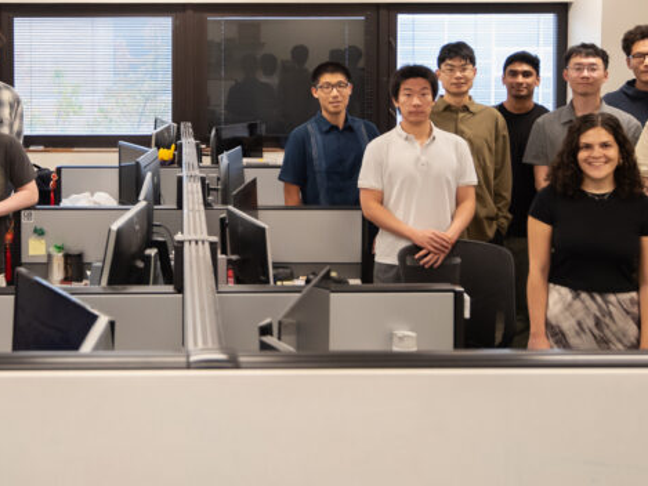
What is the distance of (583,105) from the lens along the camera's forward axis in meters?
3.82

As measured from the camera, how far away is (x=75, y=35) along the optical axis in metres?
7.42

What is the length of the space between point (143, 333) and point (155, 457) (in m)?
0.91

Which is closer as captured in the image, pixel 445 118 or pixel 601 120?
pixel 601 120

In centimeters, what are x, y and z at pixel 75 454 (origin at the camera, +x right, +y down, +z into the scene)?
(-30, 26, 123)

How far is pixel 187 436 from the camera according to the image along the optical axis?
4.05 ft

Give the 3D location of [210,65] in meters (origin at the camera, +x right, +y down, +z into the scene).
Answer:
(-0.84, -1.32, 7.54)

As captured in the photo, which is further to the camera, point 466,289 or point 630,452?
point 466,289

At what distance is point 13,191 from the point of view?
3.44 metres

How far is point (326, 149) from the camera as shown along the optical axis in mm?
4062

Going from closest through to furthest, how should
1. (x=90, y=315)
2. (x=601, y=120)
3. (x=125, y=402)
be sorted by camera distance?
(x=125, y=402), (x=90, y=315), (x=601, y=120)

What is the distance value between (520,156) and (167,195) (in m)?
1.82

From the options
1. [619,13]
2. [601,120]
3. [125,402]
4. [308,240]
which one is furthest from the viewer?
[619,13]

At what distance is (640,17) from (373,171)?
4.37 metres

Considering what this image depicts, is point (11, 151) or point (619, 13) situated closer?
point (11, 151)

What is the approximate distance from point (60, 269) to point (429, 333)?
174 centimetres

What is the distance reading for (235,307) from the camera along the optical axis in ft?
7.15

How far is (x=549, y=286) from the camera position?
289 centimetres

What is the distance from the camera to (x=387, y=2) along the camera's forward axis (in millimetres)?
7644

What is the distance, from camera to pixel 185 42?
7482 millimetres

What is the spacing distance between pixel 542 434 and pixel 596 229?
156 centimetres

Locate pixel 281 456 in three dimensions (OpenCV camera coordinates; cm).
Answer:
(-5, 26, 126)

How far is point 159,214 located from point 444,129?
3.79 feet
